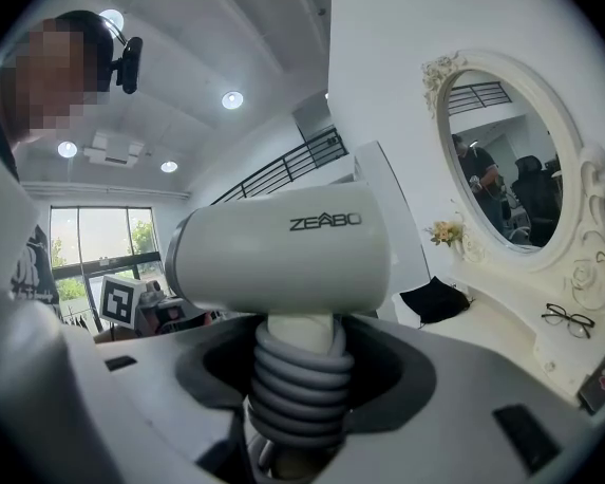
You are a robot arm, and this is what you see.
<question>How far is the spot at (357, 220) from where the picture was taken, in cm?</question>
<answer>7.4 centimeters</answer>
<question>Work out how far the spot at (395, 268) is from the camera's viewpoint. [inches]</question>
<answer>52.0 inches</answer>
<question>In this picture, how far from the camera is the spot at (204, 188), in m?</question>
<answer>5.025 meters</answer>
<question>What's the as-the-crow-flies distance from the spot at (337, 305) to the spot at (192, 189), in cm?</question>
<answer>699.1 centimeters</answer>
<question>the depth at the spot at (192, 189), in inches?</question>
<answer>206.5 inches</answer>
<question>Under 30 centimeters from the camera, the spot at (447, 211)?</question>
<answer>No</answer>
